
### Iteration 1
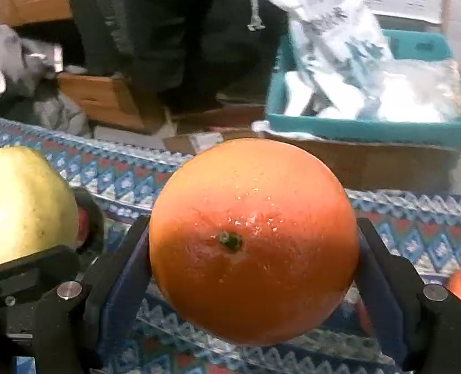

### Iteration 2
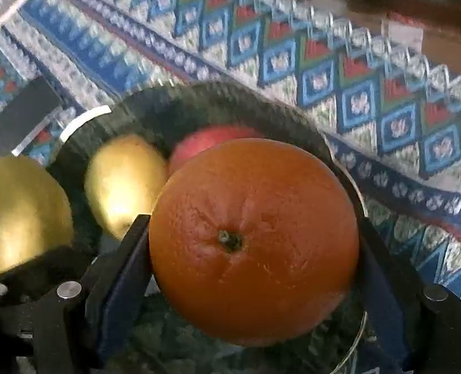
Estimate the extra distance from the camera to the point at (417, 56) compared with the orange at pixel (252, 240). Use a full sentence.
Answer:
Compared with the orange at pixel (252, 240), the point at (417, 56) is farther from the lens by 14.0cm.
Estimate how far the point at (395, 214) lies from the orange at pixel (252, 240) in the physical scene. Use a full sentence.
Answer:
The 3D distance between the orange at pixel (252, 240) and the point at (395, 214) comes to 15.7cm.
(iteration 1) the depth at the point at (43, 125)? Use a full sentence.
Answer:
By my estimate, the point at (43, 125) is 96.3cm from the camera.
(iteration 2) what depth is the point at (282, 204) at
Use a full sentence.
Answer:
The point at (282, 204) appears at a camera distance of 8.7cm.
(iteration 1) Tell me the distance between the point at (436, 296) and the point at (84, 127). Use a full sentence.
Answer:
The segment joining the point at (436, 296) and the point at (84, 127) has a length of 117.8cm.
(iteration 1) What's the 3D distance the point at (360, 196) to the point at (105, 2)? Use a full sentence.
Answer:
Measured point to point, the point at (360, 196) and the point at (105, 2) are 60.8cm apart.
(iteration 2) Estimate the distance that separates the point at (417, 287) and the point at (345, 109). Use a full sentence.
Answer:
Between the point at (417, 287) and the point at (345, 109), the distance is 18.9cm.
